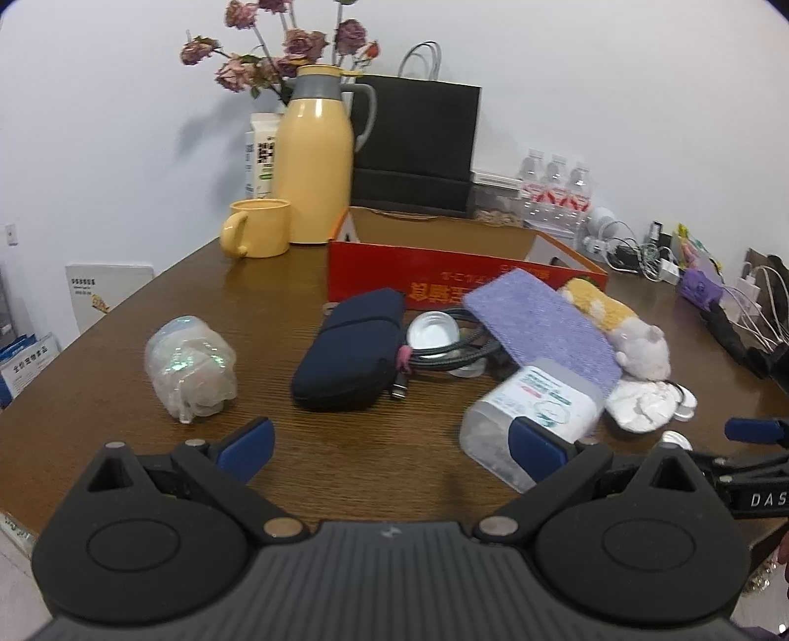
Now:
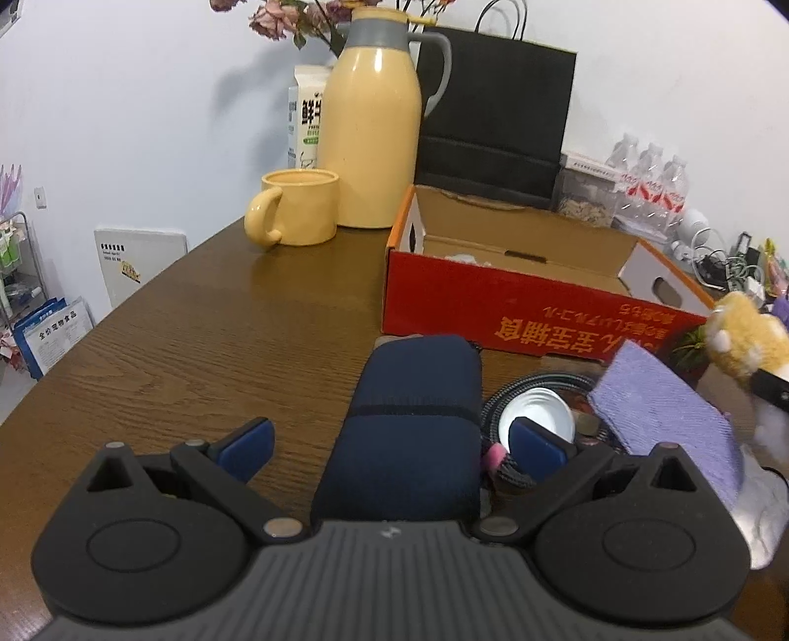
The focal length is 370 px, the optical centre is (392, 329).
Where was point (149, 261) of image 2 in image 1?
[118, 293]
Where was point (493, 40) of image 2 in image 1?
[412, 83]
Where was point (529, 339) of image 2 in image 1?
[435, 298]
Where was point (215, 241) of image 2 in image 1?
[193, 258]
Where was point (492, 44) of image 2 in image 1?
[411, 86]
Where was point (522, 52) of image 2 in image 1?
[436, 90]
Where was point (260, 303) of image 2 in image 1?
[237, 293]
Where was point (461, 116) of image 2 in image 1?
[387, 149]
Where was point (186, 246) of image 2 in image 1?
[153, 278]
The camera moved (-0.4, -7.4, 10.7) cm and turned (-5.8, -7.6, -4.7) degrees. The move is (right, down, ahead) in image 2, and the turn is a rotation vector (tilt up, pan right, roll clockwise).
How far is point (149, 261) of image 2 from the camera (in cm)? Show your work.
In image 1: (118, 293)
Lens distortion: too large to triangulate
Depth by eye ~ 89.6 cm
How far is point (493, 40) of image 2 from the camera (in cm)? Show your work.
In image 1: (412, 83)
Lens distortion: too large to triangulate
Depth by eye ~ 43.6 cm
